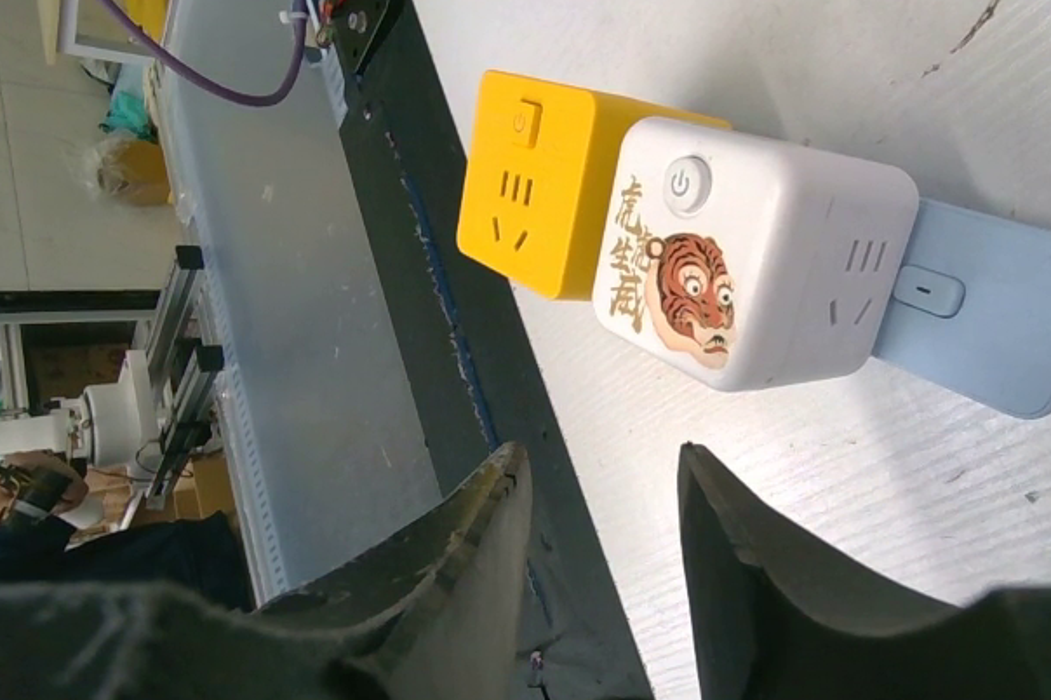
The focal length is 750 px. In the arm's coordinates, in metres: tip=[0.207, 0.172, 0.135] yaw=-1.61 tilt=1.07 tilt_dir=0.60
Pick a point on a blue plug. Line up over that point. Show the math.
Blue plug: at (1006, 331)
Going straight down, the gripper lands at: (897, 403)
Offset right in the image ~ 0.042 m
Offset up in the image ~ 0.025 m
Image right, in the arm's axes = (cos(yaw), sin(yaw)) = (cos(-1.61), sin(-1.61)) = (-0.039, -0.999)
Image up, in the arm's axes = (-sin(yaw), cos(yaw)) = (0.999, -0.039)
Move = offset right * image right + offset up * image up = 0.042 * (-0.039, -0.999) + 0.025 * (0.999, -0.039) = (0.023, -0.043) m
Goal = tip + move = (0.207, 0.172) + (0.023, -0.043) = (0.230, 0.129) m
Distance to move = sqrt(0.023**2 + (-0.043)**2) = 0.049 m
Lined up already (within 0.02 m)? 0.049 >= 0.02, so no
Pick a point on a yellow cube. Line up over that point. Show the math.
Yellow cube: at (543, 181)
Going straight down, the gripper lands at: (897, 403)
Offset right in the image ~ -0.062 m
Offset up in the image ~ 0.065 m
Image right, in the arm's axes = (cos(yaw), sin(yaw)) = (cos(-1.61), sin(-1.61)) = (-0.039, -0.999)
Image up, in the arm's axes = (-sin(yaw), cos(yaw)) = (0.999, -0.039)
Move = offset right * image right + offset up * image up = -0.062 * (-0.039, -0.999) + 0.065 * (0.999, -0.039) = (0.067, 0.059) m
Goal = tip + move = (0.207, 0.172) + (0.067, 0.059) = (0.274, 0.231) m
Distance to move = sqrt(0.067**2 + 0.059**2) = 0.089 m
Lined up already (within 0.02 m)? 0.089 >= 0.02, so no
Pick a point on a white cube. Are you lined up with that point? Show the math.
White cube: at (752, 251)
Going straight down, the gripper lands at: (897, 403)
Offset right in the image ~ 0.011 m (measured parallel to the ground, though from here the point appears left of the landing spot)
Offset up in the image ~ 0.042 m
Image right, in the arm's axes = (cos(yaw), sin(yaw)) = (cos(-1.61), sin(-1.61)) = (-0.039, -0.999)
Image up, in the arm's axes = (-sin(yaw), cos(yaw)) = (0.999, -0.039)
Move = offset right * image right + offset up * image up = 0.011 * (-0.039, -0.999) + 0.042 * (0.999, -0.039) = (0.042, -0.013) m
Goal = tip + move = (0.207, 0.172) + (0.042, -0.013) = (0.249, 0.159) m
Distance to move = sqrt(0.042**2 + (-0.013)**2) = 0.044 m
Lined up (within 0.02 m)? 0.044 >= 0.02, so no
